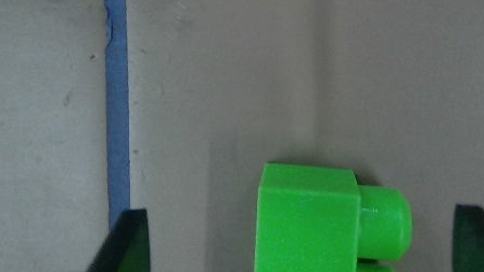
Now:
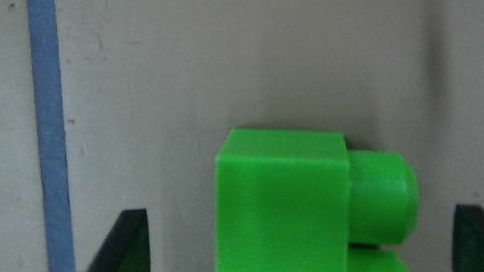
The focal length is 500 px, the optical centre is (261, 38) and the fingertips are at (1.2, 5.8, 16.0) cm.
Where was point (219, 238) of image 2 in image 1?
[258, 251]
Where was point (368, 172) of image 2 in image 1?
[374, 203]
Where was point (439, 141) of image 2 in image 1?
[429, 180]
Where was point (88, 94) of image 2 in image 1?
[150, 130]
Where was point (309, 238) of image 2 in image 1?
[327, 253]
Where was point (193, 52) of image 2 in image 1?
[236, 100]
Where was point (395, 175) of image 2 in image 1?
[394, 206]
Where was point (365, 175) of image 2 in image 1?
[371, 206]
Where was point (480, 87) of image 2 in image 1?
[461, 139]
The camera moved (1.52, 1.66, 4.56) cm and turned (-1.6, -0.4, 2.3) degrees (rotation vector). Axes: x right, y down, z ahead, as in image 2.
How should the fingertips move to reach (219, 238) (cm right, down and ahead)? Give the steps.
Match in image 1: (258, 251)
Lens distortion: small
Corrected for the turn = (258, 251) rotated by (1.6, 0.4, -2.3) degrees = (270, 235)
Parallax in x = 270 − 219 = 51 px
Pixels from centre = 270 − 261 = 9 px
Depth = (focal length × move right − pixels from centre × move ahead) ÷ parallax = (500 × 1.52 − 9 × 4.56) ÷ 51 = (760 − 41.04) ÷ 51 = 718.96 ÷ 51 = 14.1 cm
Right of the camera = (x − centre x) × depth ÷ focal length = (219 − 261) × 14.1 ÷ 500 = -1.2 cm
Down from the camera = (y − centre y) × depth ÷ focal length = (238 − 38) × 14.1 ÷ 500 = 5.6 cm
Offset = (right, down, depth) − fingertips = (-1.2, 5.6, 14.1) − (1.2, 5.8, 16.0) = (-2.4, -0.2, -1.9) cm
Would the fingertips close on that exact spot? maybe
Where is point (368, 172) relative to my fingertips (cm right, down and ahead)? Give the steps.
Match in image 1: (374, 203)
Lens distortion: small
Corrected for the turn = (374, 203) rotated by (1.6, 0.4, -2.3) degrees = (383, 183)
Parallax in x = 383 − 368 = 15 px
Pixels from centre = 383 − 261 = 122 px
Depth = (focal length × move right − pixels from centre × move ahead) ÷ parallax = (500 × 1.52 − 122 × 4.56) ÷ 15 = (760 − 556.32) ÷ 15 = 203.68 ÷ 15 = 13.6 cm
Right of the camera = (x − centre x) × depth ÷ focal length = (368 − 261) × 13.6 ÷ 500 = 2.9 cm
Down from the camera = (y − centre y) × depth ÷ focal length = (172 − 38) × 13.6 ÷ 500 = 3.6 cm
Offset = (right, down, depth) − fingertips = (2.9, 3.6, 13.6) − (1.2, 5.8, 16.0) = (1.7, -2.2, -2.4) cm
Would the fingertips close on that exact spot? no
